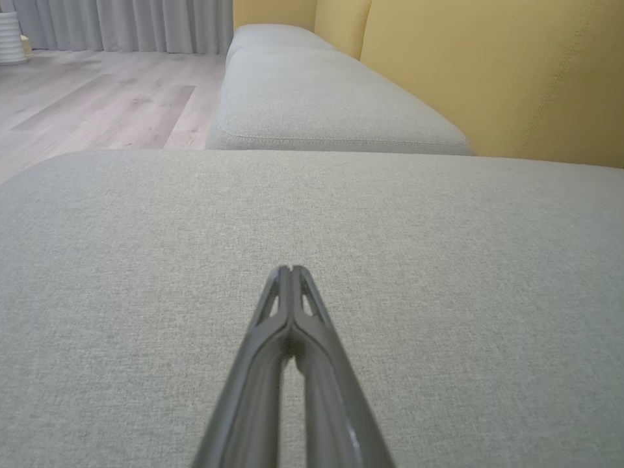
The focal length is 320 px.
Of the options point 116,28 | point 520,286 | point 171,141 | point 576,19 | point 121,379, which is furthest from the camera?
point 116,28

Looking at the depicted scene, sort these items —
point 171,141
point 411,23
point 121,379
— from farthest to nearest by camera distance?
point 171,141 → point 411,23 → point 121,379

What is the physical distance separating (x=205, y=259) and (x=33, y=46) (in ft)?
14.019

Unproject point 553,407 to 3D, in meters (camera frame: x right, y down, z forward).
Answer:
(0.143, 0.103, 0.188)

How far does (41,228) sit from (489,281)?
1.253 ft

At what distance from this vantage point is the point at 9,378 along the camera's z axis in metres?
0.158

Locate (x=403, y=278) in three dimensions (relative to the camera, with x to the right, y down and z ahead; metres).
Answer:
(0.071, 0.035, 0.249)

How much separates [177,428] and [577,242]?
0.371m

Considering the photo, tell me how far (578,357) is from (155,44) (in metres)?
3.990

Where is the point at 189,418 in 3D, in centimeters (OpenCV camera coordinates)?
(-6.5, 9.8, 15.8)

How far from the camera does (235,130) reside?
60.7 centimetres

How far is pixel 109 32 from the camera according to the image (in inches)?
118.89

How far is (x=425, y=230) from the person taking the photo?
301 millimetres

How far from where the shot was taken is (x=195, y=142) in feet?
4.553

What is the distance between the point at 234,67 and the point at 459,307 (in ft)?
3.631

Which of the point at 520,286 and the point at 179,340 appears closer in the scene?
the point at 179,340

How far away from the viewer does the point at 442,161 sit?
1.512ft

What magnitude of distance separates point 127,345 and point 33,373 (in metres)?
0.052

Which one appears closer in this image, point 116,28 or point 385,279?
point 385,279

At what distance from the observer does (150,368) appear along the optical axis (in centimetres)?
17.4

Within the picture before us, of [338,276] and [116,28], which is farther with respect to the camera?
[116,28]

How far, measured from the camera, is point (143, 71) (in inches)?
96.53

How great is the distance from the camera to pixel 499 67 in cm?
69.1
